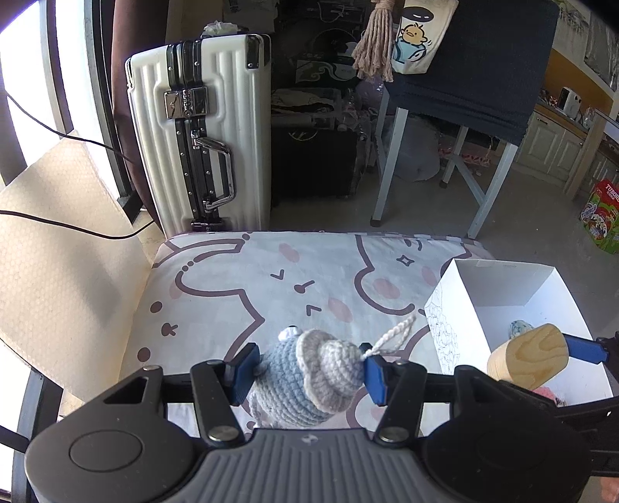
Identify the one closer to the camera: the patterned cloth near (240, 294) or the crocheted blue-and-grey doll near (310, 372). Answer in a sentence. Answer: The patterned cloth near (240, 294) and the crocheted blue-and-grey doll near (310, 372) differ in depth, and the closer of them is the crocheted blue-and-grey doll.
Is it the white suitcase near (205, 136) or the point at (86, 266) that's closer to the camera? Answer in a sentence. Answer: Of the white suitcase near (205, 136) and the point at (86, 266), nearest the camera position is the point at (86, 266).
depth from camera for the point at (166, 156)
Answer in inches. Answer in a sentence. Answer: The estimated depth of the point at (166, 156) from the camera is 17 inches.
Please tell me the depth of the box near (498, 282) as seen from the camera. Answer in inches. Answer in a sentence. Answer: The distance between the lens and the box near (498, 282) is 17 inches.
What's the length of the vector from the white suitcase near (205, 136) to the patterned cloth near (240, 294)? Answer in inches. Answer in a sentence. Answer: Going straight from the white suitcase near (205, 136) to the patterned cloth near (240, 294) covers 11 inches.
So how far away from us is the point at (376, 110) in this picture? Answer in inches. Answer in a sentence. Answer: The depth of the point at (376, 110) is 40 inches.
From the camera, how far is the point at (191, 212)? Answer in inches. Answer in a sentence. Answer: The estimated depth of the point at (191, 212) from the camera is 21 inches.
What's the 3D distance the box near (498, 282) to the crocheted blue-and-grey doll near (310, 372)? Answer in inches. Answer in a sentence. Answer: Going straight from the box near (498, 282) to the crocheted blue-and-grey doll near (310, 372) covers 17 inches.
